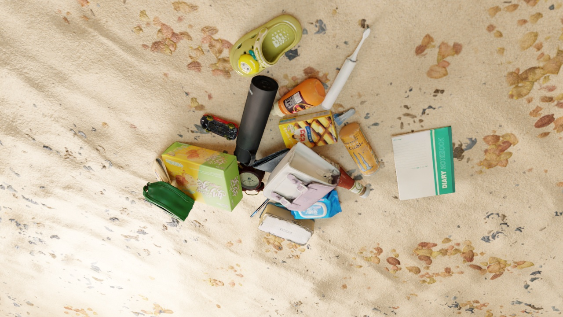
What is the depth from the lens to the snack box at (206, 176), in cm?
114.2
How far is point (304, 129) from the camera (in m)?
1.040
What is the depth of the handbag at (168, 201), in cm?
115.3
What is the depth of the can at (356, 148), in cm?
105.7
